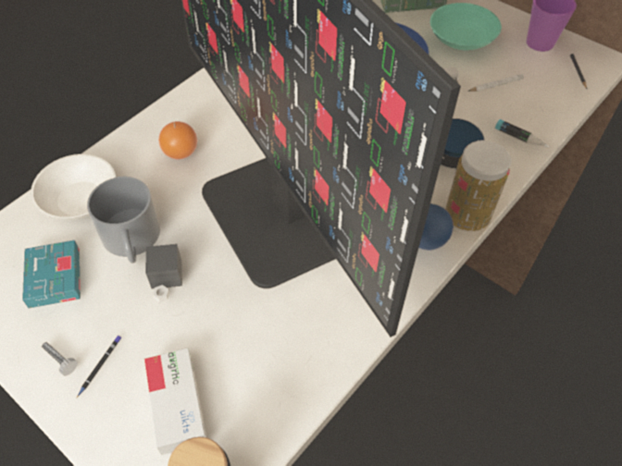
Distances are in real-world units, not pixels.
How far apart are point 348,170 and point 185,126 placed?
1.467ft

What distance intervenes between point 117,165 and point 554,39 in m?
0.80

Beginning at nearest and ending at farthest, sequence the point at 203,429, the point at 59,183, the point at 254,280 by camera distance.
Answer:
the point at 203,429 → the point at 254,280 → the point at 59,183

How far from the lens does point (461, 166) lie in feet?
2.87

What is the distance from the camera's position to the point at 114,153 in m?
1.03

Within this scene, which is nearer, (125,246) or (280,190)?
(125,246)

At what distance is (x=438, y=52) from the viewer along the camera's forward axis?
46.85 inches

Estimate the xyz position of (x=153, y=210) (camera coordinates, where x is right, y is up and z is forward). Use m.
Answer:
(-0.224, 0.032, 0.898)

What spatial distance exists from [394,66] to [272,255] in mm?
473

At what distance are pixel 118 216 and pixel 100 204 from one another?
44mm

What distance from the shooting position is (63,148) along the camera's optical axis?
2174 millimetres

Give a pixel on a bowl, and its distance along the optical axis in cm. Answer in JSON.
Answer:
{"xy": [465, 26], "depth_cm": 122.9}

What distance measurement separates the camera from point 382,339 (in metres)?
0.84

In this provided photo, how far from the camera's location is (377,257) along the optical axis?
25.84 inches

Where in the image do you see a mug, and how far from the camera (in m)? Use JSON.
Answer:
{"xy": [120, 208], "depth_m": 0.954}

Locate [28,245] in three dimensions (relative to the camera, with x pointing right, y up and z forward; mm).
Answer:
(-418, -18, 925)

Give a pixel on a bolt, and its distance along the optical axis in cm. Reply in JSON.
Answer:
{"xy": [64, 363], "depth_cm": 79.1}

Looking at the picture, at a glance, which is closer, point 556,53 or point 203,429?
point 203,429

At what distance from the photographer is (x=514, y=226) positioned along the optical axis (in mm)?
1670

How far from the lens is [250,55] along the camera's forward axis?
2.496 feet
